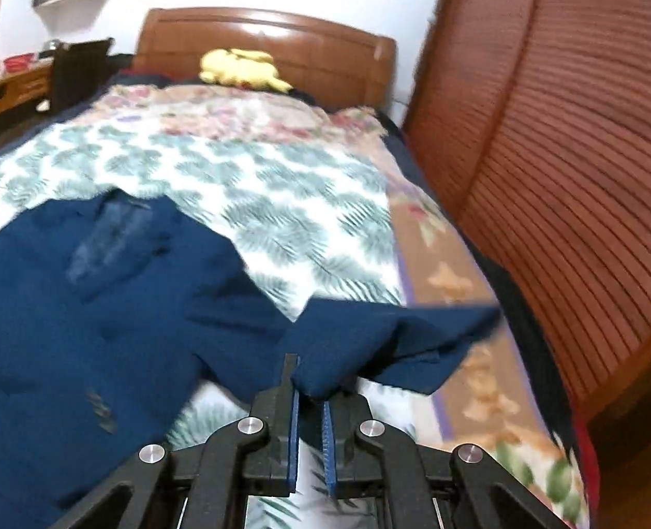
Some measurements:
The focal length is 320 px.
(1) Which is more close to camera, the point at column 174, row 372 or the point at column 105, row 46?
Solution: That would be the point at column 174, row 372.
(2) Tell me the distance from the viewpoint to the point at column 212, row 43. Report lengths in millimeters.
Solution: I'd estimate 1353 mm.
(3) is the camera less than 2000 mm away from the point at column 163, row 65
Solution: Yes.
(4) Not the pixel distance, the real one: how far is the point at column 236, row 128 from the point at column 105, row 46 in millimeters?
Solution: Best guess: 953 mm.
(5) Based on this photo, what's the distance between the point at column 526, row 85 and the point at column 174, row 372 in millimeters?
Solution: Straight line: 901 mm.
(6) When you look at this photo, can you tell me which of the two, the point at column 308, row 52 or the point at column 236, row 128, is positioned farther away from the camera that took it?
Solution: The point at column 308, row 52, it's more distant.
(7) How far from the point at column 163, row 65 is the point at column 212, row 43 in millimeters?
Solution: Roughly 304 mm in a straight line.
